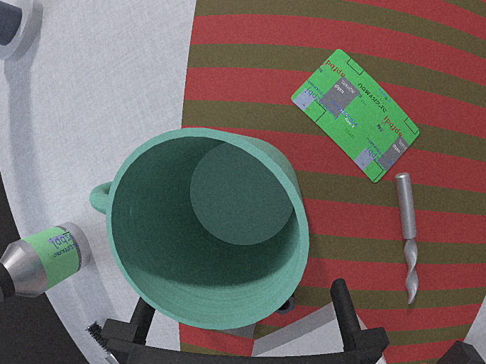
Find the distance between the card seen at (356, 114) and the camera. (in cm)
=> 16.5 cm
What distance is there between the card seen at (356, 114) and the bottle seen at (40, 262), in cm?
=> 26.9 cm
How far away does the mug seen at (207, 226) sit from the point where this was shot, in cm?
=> 19.2 cm
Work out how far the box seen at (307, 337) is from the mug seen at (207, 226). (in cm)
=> 11.6 cm
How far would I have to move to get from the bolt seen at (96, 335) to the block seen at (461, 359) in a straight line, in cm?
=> 37.9 cm
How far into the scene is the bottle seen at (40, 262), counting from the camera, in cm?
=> 16.1 cm
